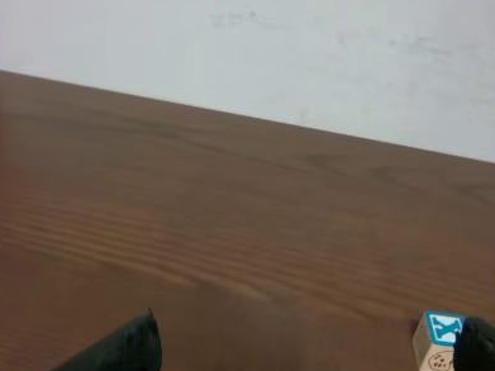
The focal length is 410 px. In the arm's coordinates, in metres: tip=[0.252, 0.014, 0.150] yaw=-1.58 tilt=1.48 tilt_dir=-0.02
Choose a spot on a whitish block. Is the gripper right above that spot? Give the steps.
Whitish block: pixel (439, 328)
Spot straight below the gripper: below the picture
Offset right in the picture ≈ 0.113 m
Offset up in the picture ≈ 0.128 m
Picture right, in the arm's axes = (cos(yaw), sin(yaw)) = (cos(-1.58), sin(-1.58)) = (-0.009, -1.000)
Picture up, in the arm's axes = (-sin(yaw), cos(yaw)) = (1.000, -0.009)
Move = offset right × picture right + offset up × picture up = 0.113 × (-0.009, -1.000) + 0.128 × (1.000, -0.009) = (0.127, -0.114) m
Goal = tip + move = (0.252, 0.014) + (0.127, -0.114) = (0.379, -0.100) m
Distance to move = √(0.127² + (-0.114)²) = 0.171 m
Lined up (within 0.02 m)? 0.171 ≥ 0.02, so no
